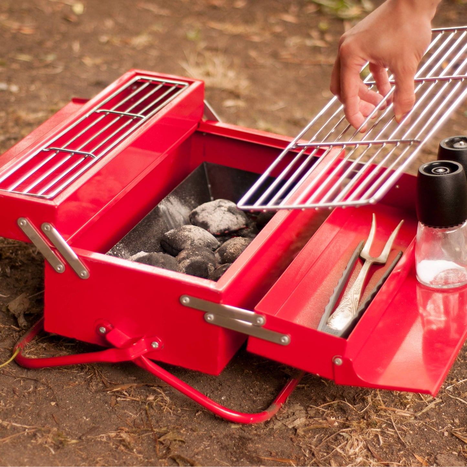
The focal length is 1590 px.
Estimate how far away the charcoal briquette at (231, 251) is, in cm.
188.0
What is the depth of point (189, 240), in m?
1.898
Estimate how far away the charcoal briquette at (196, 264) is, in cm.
183.8
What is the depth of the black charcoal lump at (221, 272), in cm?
180.3
